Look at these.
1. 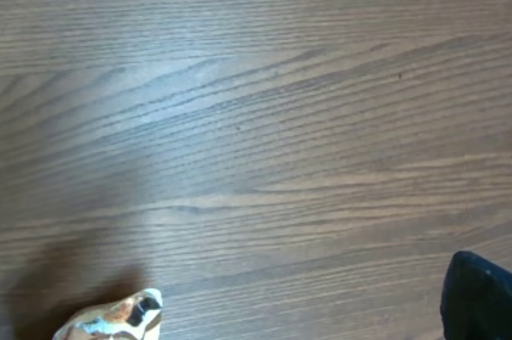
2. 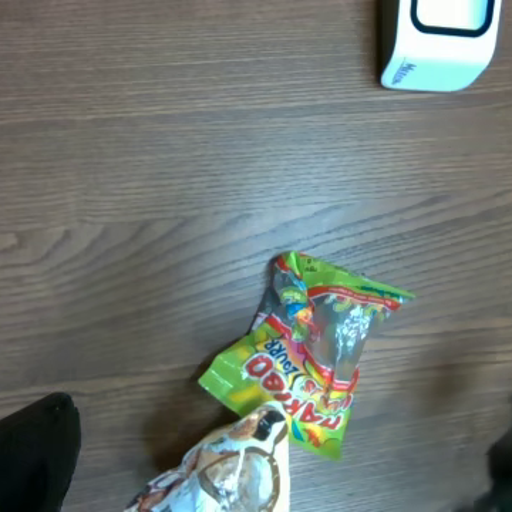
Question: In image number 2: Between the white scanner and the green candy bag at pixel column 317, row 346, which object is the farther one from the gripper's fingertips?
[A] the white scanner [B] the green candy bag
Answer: [A] the white scanner

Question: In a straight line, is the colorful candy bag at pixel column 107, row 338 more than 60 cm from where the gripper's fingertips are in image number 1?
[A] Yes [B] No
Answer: [B] No

